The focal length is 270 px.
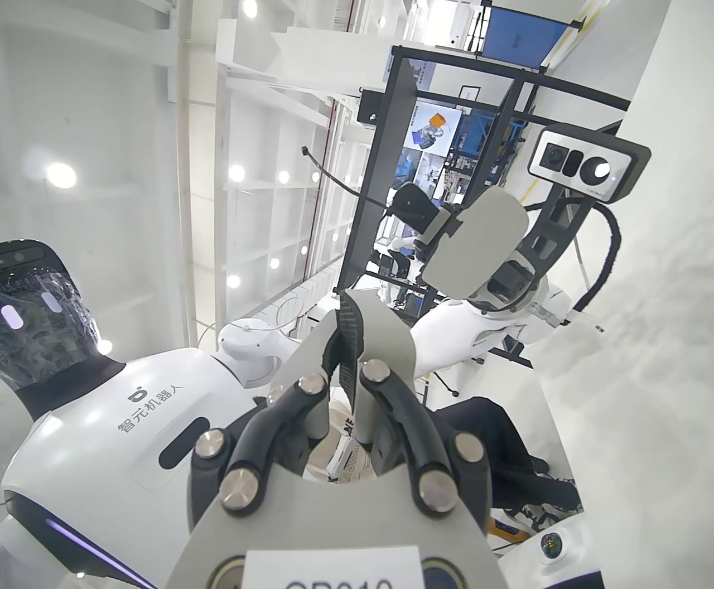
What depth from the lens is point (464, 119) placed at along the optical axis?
10.660 feet

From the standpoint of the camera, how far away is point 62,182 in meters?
2.020

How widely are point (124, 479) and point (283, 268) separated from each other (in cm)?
475.1

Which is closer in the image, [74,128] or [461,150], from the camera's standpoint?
[74,128]

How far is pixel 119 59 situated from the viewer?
2040 millimetres

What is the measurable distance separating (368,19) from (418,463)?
17.022 feet

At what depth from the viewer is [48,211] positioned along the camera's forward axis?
200.1 cm

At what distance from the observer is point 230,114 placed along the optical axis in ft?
9.601

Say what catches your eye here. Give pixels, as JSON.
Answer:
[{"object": "strap", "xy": [329, 175]}]

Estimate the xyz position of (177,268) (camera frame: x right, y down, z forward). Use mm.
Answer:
(-2032, -300, 3273)

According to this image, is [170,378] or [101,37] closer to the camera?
[170,378]

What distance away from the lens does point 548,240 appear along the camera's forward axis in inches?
8.68

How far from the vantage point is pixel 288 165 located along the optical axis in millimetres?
4037

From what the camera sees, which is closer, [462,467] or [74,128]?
[462,467]

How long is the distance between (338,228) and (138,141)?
3317mm

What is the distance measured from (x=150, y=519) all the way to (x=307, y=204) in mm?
4887

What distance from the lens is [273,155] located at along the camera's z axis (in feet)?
12.168

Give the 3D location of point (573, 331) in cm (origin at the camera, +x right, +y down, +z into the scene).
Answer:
(29.0, 4.8, 32.7)
